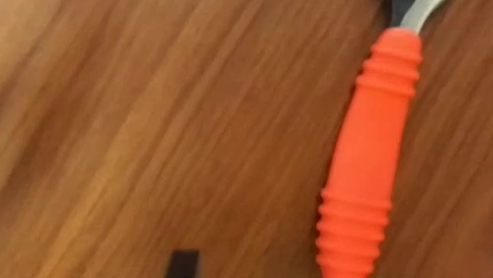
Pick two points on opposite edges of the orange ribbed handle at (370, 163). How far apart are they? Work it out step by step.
Actual span: about 2.0 cm
Endpoints: (333, 155), (396, 169)
Span in the image = sqrt((396 - 333)^2 + (169 - 155)^2) = 65 px
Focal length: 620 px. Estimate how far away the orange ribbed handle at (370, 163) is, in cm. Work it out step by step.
Distance from the camera = focal length * actual span / span in the image = 620 * 2.0 / 65 = 19.1 cm
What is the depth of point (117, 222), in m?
0.19
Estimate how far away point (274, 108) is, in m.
0.19
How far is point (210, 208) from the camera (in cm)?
19.6
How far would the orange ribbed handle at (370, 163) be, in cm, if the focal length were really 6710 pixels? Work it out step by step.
Distance from the camera = focal length * actual span / span in the image = 6710 * 2.0 / 65 = 206.5 cm
